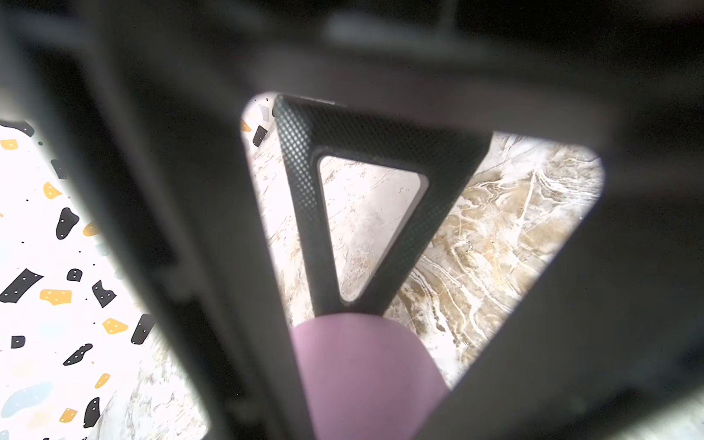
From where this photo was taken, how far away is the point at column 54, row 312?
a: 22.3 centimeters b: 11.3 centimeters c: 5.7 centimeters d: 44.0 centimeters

d: 44.0 centimeters

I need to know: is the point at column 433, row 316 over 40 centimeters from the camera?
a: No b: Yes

a: No

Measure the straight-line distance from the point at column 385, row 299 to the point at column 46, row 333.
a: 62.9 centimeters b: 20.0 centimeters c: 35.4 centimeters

a: 62.9 centimeters

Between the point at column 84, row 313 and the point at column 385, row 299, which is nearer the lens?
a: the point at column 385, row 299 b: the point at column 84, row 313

a: the point at column 385, row 299

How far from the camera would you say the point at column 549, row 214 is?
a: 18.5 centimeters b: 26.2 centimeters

b: 26.2 centimeters

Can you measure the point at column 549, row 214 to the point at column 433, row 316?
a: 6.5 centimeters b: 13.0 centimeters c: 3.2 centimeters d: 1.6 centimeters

b: 13.0 centimeters

